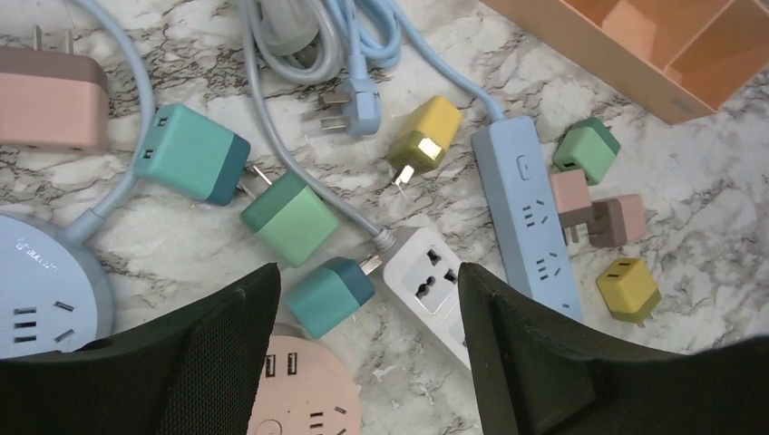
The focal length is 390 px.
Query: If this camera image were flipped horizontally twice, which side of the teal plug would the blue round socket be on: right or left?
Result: left
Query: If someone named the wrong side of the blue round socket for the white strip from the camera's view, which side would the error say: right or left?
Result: left
